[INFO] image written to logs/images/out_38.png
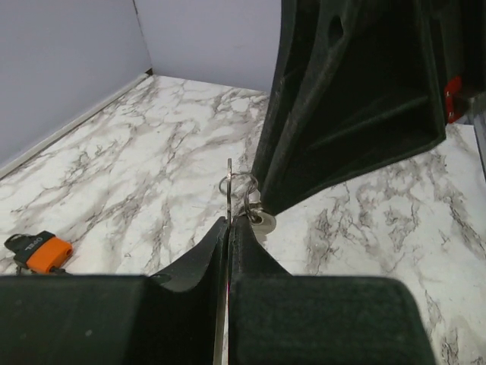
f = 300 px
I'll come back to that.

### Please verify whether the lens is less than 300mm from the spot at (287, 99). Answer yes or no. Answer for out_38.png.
Yes.

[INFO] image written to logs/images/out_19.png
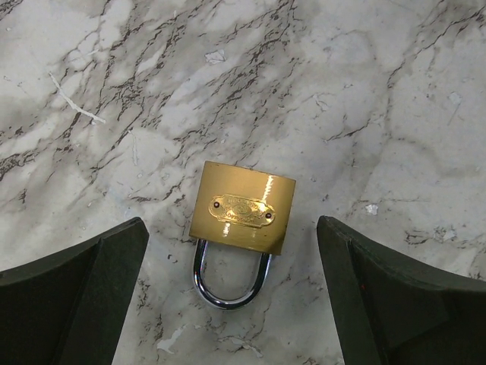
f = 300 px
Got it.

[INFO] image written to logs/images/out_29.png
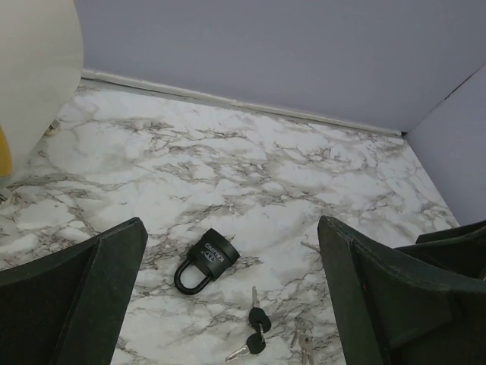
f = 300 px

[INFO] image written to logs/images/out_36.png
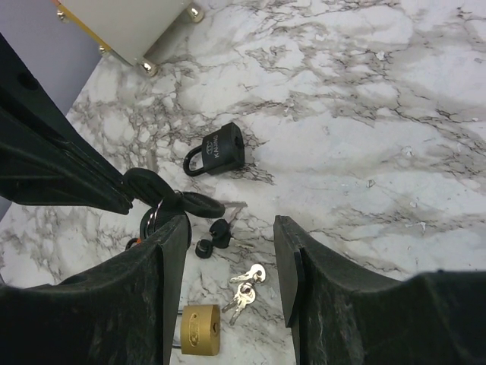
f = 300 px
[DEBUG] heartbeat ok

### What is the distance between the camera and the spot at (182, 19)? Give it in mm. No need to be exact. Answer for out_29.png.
489

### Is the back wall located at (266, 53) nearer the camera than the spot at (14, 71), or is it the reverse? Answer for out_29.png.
spot at (14, 71)

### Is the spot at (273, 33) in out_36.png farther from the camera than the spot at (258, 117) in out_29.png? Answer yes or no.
No.

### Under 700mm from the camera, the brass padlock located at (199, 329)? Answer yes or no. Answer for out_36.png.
Yes.

